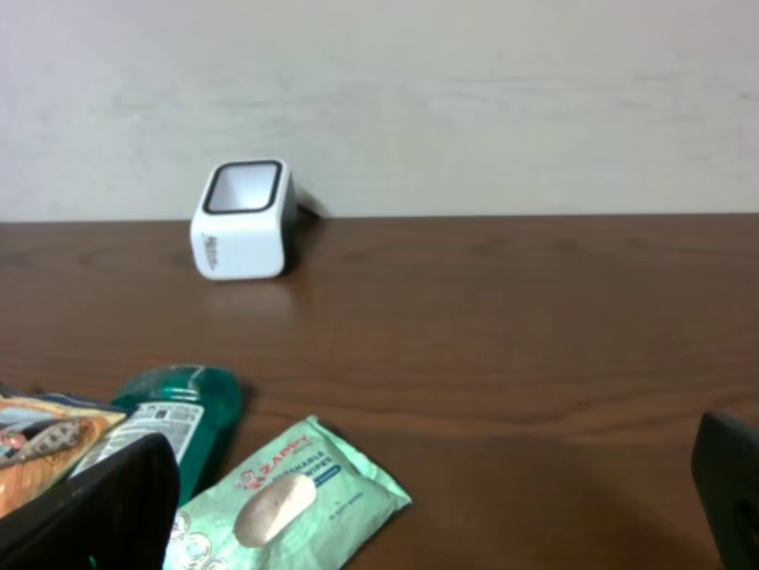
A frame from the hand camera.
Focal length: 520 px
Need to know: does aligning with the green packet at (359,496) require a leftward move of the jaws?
Yes

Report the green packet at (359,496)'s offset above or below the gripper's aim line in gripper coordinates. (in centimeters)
Down by 13.3 centimeters

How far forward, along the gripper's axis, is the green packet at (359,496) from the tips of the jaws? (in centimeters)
11.8 centimeters

